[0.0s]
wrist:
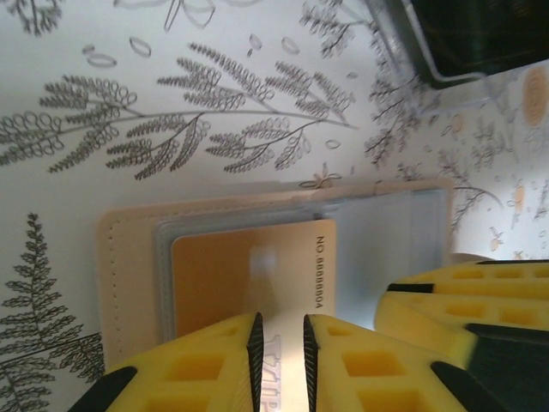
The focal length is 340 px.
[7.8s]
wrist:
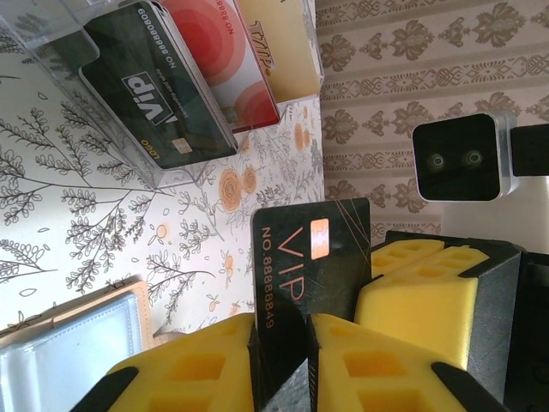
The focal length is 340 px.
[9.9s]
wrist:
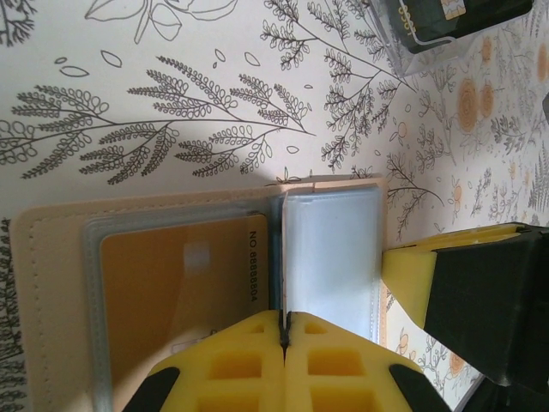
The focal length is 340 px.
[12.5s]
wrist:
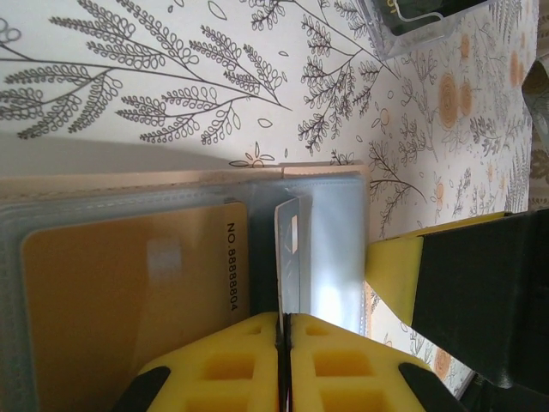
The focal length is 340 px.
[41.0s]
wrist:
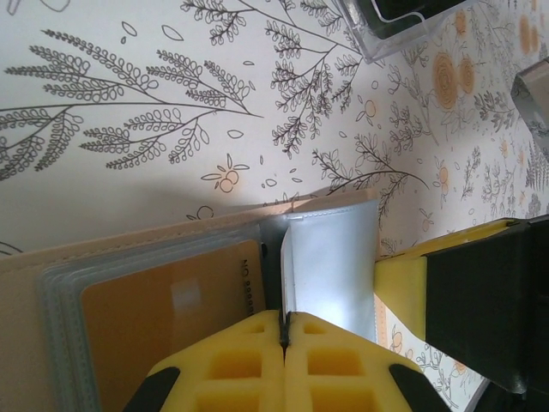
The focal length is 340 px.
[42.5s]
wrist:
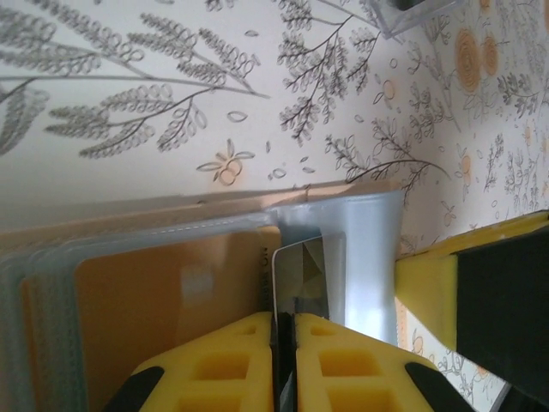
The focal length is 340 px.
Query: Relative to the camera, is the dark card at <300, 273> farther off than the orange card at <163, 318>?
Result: yes
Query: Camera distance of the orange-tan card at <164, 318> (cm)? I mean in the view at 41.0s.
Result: approx. 9 cm
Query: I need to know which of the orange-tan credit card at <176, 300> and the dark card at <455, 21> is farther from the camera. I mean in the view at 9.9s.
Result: the dark card
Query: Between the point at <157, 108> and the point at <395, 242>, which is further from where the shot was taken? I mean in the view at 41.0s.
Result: the point at <395, 242>
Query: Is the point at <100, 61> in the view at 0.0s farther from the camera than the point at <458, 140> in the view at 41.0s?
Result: no
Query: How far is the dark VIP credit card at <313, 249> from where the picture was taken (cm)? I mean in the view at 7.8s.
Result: approx. 9 cm
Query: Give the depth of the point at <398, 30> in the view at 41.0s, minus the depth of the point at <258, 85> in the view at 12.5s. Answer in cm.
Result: 5 cm
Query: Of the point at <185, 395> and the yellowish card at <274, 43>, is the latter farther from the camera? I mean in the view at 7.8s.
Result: yes
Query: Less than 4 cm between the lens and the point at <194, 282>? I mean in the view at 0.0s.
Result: no
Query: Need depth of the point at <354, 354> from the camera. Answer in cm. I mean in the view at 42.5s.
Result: approx. 7 cm
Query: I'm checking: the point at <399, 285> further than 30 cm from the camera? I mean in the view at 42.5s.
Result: no
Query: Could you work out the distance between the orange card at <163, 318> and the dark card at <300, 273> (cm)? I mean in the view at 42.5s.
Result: approx. 4 cm
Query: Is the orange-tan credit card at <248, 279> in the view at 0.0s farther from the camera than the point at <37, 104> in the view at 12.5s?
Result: yes
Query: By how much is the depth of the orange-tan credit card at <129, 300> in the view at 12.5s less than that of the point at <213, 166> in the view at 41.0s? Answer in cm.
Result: 4 cm
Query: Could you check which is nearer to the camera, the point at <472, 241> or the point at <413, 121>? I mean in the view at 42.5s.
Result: the point at <472, 241>
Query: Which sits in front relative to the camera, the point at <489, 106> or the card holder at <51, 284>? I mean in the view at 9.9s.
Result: the card holder at <51, 284>
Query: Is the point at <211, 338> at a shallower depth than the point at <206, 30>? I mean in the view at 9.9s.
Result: yes
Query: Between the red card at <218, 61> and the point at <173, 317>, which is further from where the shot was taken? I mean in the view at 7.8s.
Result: the point at <173, 317>
